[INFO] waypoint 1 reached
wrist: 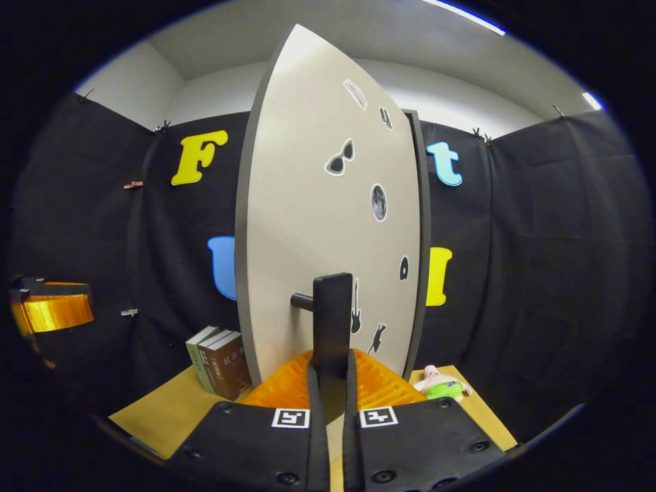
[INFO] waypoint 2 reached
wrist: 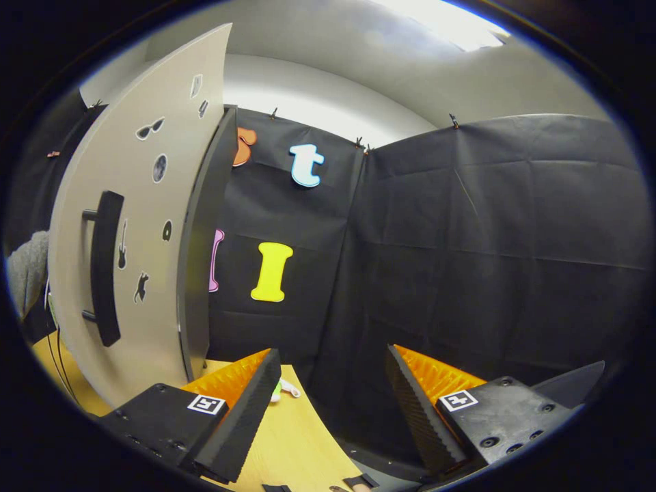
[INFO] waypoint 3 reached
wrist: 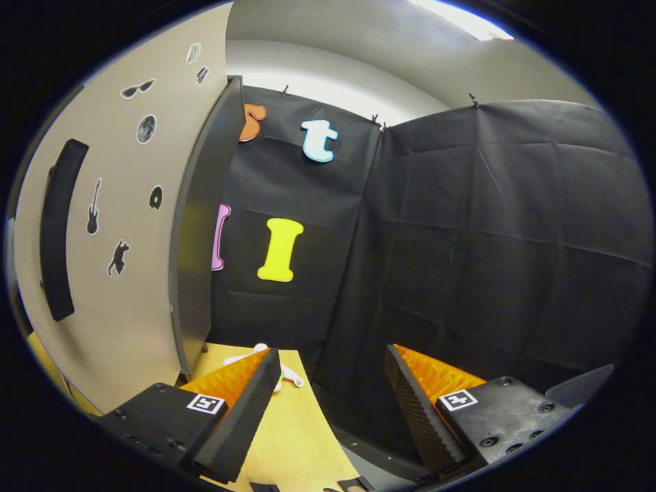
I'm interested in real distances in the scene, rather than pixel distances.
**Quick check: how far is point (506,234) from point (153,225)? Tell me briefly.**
Roughly 0.809 meters in a straight line.

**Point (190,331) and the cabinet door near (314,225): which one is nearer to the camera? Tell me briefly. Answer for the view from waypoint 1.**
The cabinet door near (314,225) is nearer the lens.

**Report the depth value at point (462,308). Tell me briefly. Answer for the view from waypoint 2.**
Roughly 0.578 meters from the viewpoint.

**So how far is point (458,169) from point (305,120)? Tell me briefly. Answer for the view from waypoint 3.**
roughly 0.696 meters

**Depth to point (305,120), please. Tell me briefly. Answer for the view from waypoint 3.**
The depth is 0.854 meters.

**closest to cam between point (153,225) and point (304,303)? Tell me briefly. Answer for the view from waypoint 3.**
Pretty sure it's point (153,225).

